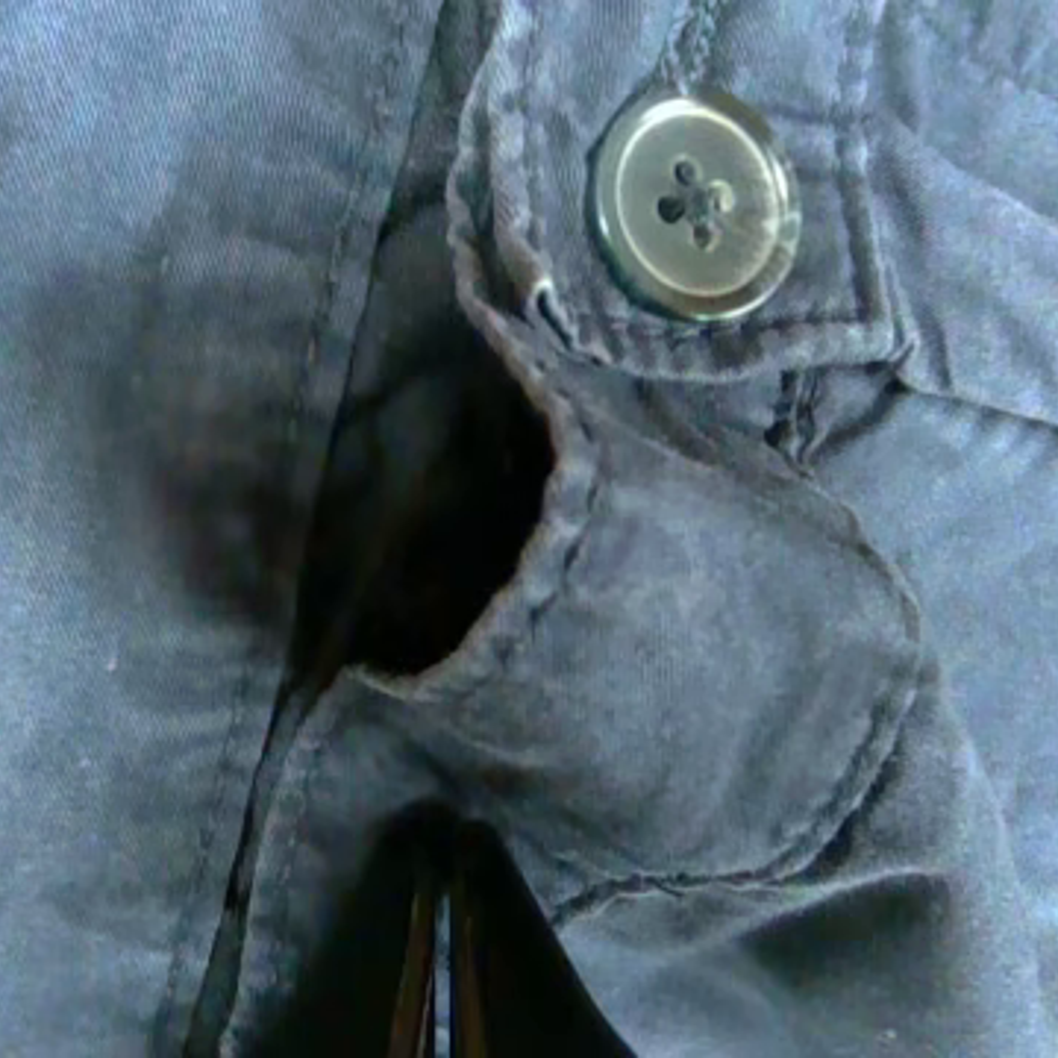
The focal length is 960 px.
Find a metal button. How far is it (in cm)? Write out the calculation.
Position in the image: (695, 177)
Edges: (695, 95), (695, 318)
Apparent span = 318 − 95 = 223 px
Real span ≈ 1.8 cm
Distance from the camera = focal length × real span / apparent span = 960 × 1.8 / 223 = 7.7 cm
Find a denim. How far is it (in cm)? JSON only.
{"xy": [844, 601], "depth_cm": 7.7}
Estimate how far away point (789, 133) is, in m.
0.09
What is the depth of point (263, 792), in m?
0.08
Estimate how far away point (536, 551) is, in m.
0.07
